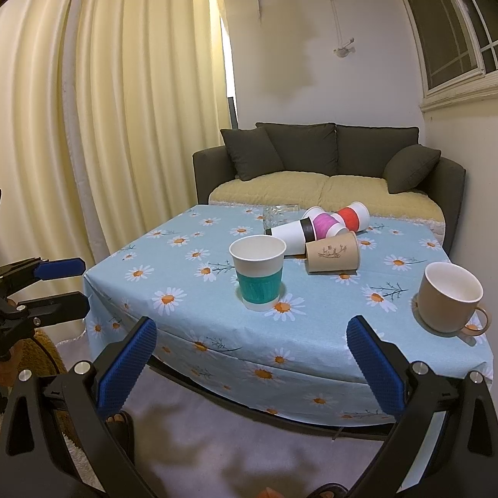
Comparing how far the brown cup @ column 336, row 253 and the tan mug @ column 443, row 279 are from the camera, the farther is the brown cup.
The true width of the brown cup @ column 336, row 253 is 5.7 cm.
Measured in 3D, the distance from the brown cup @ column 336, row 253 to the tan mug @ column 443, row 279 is 18.5 cm.
